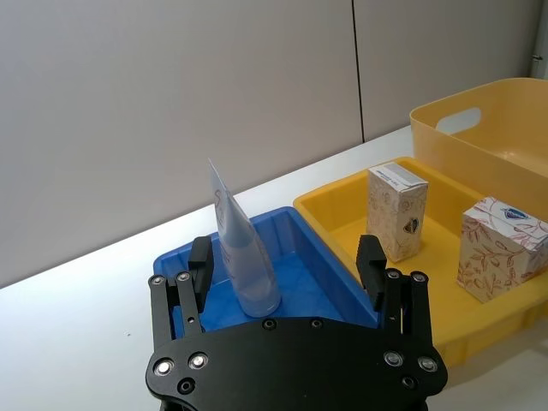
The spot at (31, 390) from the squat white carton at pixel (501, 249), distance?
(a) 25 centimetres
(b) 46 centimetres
b
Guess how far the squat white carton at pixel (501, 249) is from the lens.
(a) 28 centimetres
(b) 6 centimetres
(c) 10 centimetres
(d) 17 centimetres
a
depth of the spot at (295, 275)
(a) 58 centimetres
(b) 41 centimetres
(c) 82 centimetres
b
